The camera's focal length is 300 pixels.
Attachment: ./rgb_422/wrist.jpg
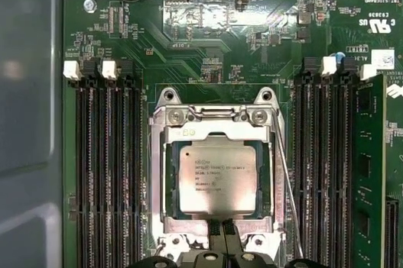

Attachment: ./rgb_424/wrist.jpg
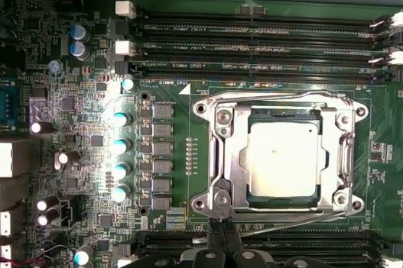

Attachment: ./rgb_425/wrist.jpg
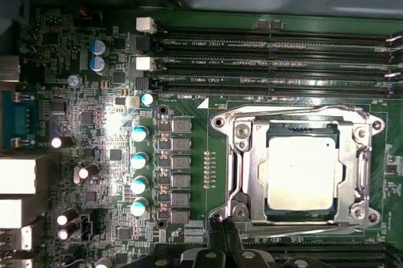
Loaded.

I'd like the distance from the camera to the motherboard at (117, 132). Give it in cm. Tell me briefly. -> Maybe 17.5 cm.
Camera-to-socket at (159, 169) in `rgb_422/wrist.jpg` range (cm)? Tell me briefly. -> Roughly 17.6 cm.
